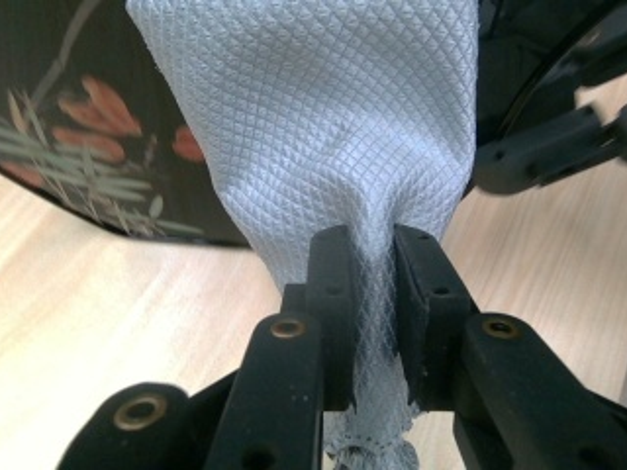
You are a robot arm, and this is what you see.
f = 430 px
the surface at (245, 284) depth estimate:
20.7cm.
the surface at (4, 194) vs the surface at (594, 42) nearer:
The surface at (594, 42).
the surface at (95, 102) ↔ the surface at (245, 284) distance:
10.8cm.
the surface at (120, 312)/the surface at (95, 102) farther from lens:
The surface at (120, 312).
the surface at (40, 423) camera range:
18.2cm.
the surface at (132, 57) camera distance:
10.9cm.
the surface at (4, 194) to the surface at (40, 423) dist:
10.7cm.
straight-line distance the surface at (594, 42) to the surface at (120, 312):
21.1cm.
